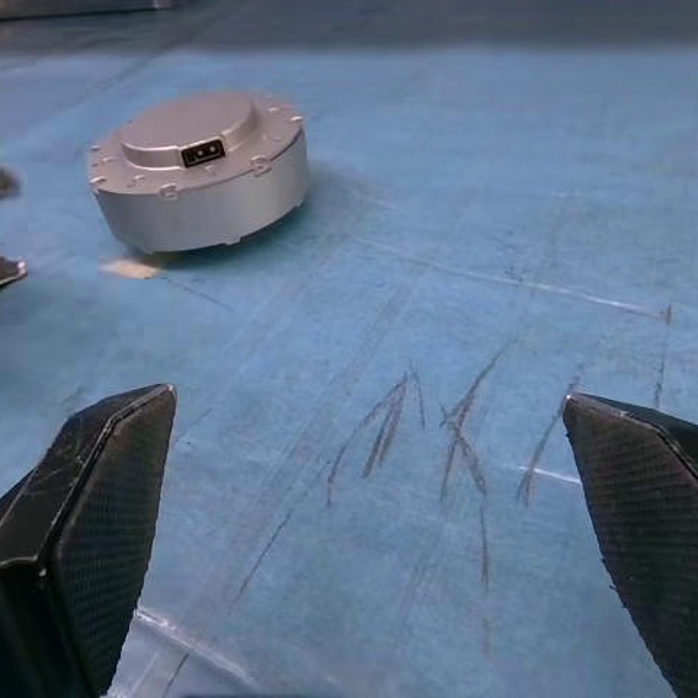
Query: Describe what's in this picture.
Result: A round silver metallic device with a small black connector sits on a scuffed blue surface, with two black gripper fingers in the foreground.
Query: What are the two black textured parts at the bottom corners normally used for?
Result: They're gripper fingers, used for grasping and holding objects.
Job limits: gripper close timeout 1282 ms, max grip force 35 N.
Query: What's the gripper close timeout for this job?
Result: The gripper close timeout is 1282 ms.
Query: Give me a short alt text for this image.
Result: Gripper view of a round silver housing on a worn, marked-up blue surface.
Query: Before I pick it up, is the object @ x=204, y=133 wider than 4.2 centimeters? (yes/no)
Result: yes
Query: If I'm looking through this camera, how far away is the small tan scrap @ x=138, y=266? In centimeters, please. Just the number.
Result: 23.8
